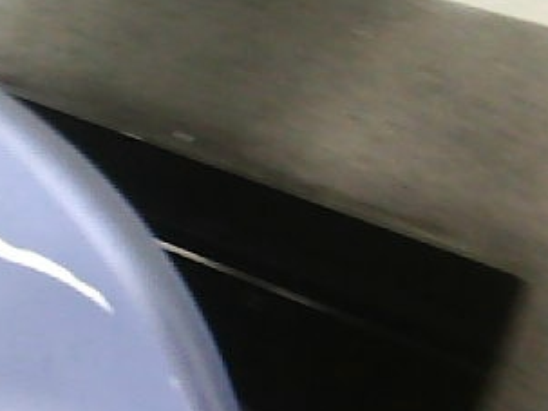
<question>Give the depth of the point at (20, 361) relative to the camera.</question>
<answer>It's roughly 14.5cm from the lens.</answer>
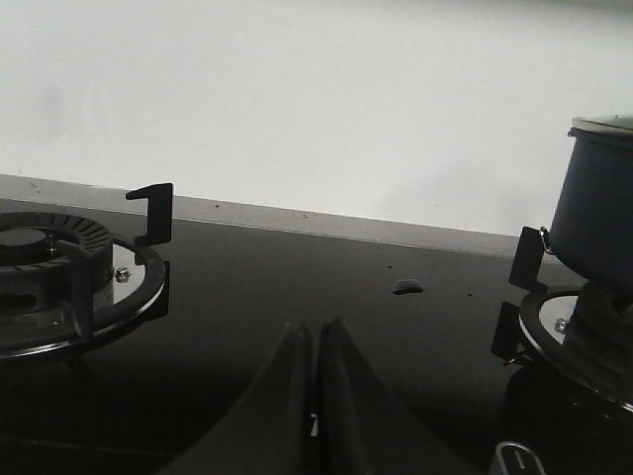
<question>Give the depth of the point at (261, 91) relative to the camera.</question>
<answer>It's roughly 54.1cm from the lens.</answer>
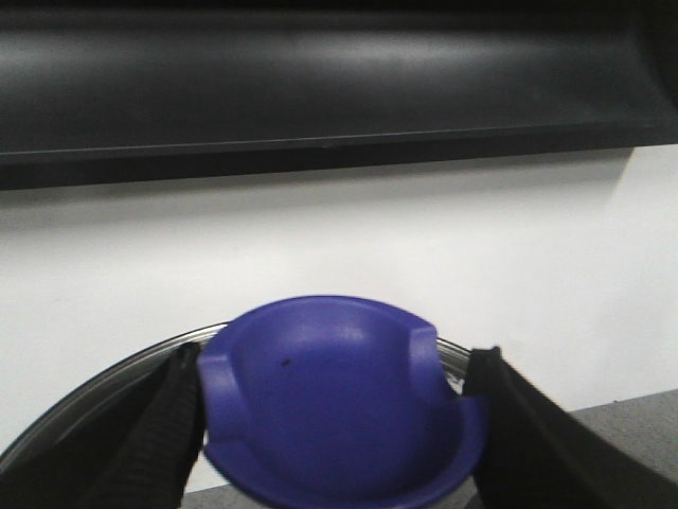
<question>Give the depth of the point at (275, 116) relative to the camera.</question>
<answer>It's roughly 33.1cm from the lens.</answer>
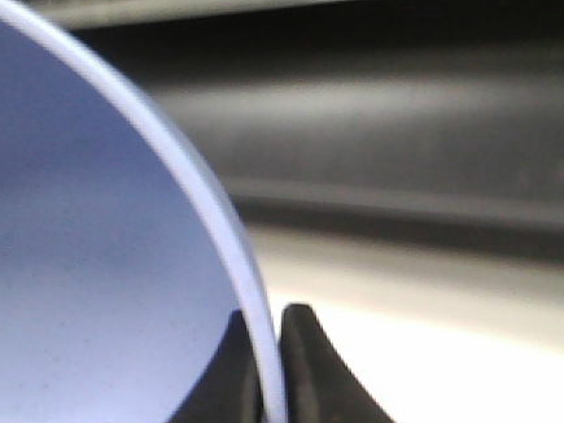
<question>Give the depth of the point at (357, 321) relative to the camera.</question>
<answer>It's roughly 38.7cm from the lens.</answer>
